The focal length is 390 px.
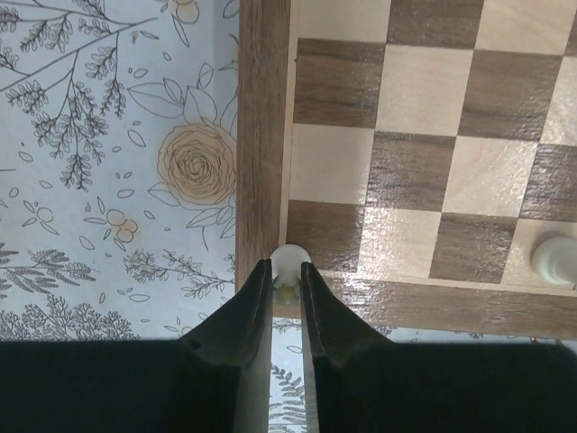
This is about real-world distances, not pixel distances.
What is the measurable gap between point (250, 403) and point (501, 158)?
129 millimetres

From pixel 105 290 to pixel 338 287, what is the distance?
0.126 m

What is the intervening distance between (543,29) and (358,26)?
0.063 meters

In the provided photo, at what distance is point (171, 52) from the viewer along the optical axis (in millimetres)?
166

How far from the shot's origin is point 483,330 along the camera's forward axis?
0.171 metres

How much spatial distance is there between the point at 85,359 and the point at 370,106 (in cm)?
13.0

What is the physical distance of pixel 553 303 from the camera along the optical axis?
0.163 metres

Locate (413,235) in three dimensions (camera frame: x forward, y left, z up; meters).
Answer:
(0.158, -0.051, -0.008)

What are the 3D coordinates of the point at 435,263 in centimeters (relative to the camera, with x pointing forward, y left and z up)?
(16.1, -6.2, -2.0)

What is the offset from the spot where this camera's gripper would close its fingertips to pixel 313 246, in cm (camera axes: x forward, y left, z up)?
(1.3, -1.0, 0.8)

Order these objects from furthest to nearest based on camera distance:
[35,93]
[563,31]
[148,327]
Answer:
[148,327] → [35,93] → [563,31]

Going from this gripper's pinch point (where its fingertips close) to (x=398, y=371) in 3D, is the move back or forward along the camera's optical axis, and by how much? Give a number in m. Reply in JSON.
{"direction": "back", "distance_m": 0.118}

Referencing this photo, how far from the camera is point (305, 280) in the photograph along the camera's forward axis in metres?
0.120

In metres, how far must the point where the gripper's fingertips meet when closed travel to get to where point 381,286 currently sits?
0.045

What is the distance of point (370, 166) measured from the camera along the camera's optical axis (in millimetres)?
149

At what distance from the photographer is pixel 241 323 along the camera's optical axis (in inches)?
3.36

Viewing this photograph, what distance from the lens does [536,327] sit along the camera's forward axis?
16.8 centimetres

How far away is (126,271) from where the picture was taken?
0.663 feet

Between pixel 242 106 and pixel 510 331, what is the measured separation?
0.495 ft

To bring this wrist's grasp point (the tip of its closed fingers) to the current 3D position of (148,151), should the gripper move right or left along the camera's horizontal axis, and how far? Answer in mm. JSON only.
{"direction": "left", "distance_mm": 65}

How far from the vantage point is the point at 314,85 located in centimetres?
14.1

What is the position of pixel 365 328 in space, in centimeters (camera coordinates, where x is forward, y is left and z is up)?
(8.3, -1.7, -2.4)

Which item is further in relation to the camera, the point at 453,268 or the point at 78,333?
the point at 78,333

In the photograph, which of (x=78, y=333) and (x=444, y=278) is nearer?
(x=444, y=278)

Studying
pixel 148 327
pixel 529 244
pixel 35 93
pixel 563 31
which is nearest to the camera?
pixel 563 31

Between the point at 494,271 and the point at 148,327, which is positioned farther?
the point at 148,327
